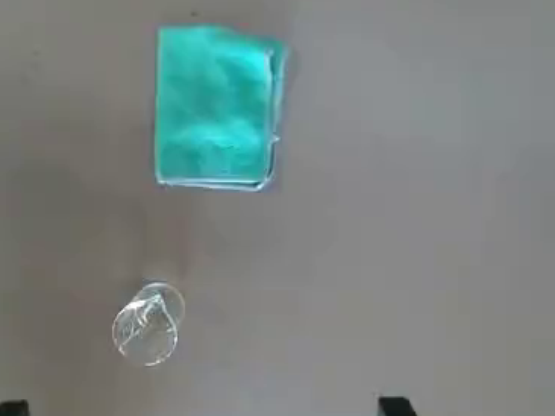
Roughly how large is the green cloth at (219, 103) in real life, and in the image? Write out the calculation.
Actual size ≈ 14.7 cm
Edges: (216, 186), (223, 27)
Size in pixels = √((223 − 216)² + (186 − 27)²) = 159 px
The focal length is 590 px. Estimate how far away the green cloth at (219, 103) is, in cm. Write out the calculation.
Distance = focal length × actual size / size in pixels = 590 × 14.7 / 159 = 54.5 cm
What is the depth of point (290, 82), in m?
0.553
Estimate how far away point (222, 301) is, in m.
0.591
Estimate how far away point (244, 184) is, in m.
0.564
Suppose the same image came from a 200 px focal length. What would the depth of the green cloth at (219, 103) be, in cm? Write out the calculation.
Distance = focal length × actual size / size in pixels = 200 × 14.7 / 159 = 18.5 cm
